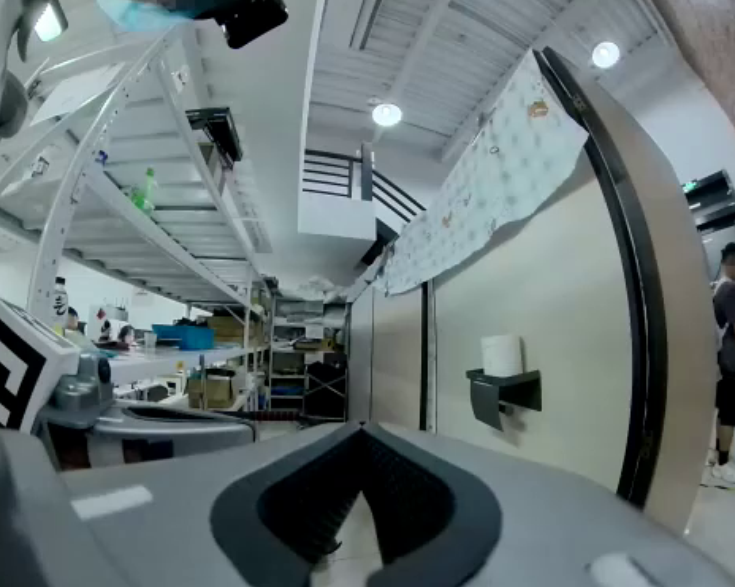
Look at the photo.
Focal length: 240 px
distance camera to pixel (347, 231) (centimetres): 307.8
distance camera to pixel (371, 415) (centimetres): 185.8
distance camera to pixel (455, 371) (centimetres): 88.6
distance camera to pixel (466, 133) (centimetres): 430.0
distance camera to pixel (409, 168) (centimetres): 452.3
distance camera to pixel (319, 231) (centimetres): 298.7
